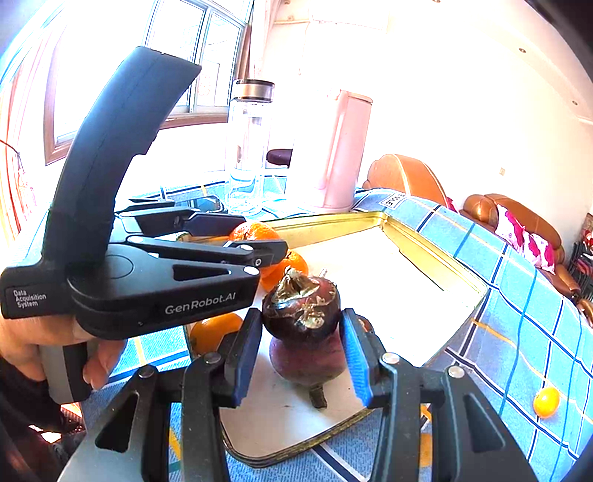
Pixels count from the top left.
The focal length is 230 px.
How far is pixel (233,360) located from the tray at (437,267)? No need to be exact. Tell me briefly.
Straight-line distance, pixel (233,360) to the tray at (437,267): 11 in.
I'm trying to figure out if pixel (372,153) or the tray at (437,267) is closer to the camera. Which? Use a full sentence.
Of the two, pixel (372,153) and the tray at (437,267), the one nearest the camera is the tray at (437,267).
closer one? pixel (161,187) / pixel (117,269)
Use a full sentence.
Comparing pixel (161,187) and pixel (117,269), the smaller distance from the camera belongs to pixel (117,269).
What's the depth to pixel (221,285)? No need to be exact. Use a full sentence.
From where the picture was taken, pixel (221,285) is about 3 in away.
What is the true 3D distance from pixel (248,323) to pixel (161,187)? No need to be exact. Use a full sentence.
Measured point to point, pixel (248,323) and pixel (161,187) are 15 in apart.
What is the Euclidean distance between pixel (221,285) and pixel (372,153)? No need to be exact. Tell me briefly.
The Euclidean distance from pixel (221,285) to pixel (372,153) measures 98 in.
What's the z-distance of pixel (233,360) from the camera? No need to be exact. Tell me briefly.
Measured from the camera, pixel (233,360) is 3 in away.
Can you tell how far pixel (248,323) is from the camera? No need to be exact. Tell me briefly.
The camera is separated from pixel (248,323) by 4 in.
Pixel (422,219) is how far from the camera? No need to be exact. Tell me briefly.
The camera sees pixel (422,219) at a depth of 14 in.
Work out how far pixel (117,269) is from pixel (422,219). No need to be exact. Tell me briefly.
The distance from pixel (117,269) to pixel (422,219) is 16 in.
